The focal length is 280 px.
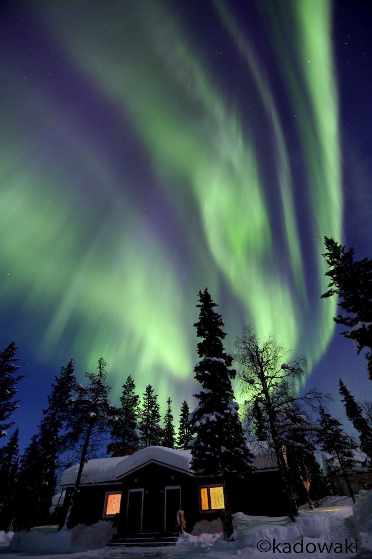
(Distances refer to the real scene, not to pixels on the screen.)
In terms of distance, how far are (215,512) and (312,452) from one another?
28.7ft

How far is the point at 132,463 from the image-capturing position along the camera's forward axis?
2130cm

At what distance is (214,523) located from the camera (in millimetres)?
18812

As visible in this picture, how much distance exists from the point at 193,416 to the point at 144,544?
784cm

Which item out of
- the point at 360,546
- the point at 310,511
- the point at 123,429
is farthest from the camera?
the point at 123,429

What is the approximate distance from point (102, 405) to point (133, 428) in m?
19.8

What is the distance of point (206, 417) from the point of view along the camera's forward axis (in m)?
16.9

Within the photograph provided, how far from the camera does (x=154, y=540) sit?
1691cm

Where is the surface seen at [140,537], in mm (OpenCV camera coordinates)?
(-2857, 16151, 17781)

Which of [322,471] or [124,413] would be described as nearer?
[124,413]

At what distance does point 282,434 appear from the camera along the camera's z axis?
18.6 metres

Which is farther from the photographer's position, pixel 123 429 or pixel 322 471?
pixel 322 471

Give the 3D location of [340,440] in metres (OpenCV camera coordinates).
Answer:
(19.02, 19.69, 34.84)

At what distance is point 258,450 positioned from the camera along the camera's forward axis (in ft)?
61.3

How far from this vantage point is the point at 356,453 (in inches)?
2149

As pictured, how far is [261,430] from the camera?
1753 cm

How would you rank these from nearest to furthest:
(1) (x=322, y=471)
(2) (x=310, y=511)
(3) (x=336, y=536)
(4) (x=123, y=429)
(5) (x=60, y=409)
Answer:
(3) (x=336, y=536), (2) (x=310, y=511), (5) (x=60, y=409), (4) (x=123, y=429), (1) (x=322, y=471)

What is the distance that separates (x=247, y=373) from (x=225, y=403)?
2567 millimetres

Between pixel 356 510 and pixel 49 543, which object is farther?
pixel 49 543

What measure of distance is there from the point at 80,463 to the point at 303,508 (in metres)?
25.8

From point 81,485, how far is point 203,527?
11.7 metres

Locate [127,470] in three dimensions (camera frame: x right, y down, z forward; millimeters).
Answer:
(-4413, 14304, 21344)

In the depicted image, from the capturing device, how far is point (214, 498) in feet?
66.9
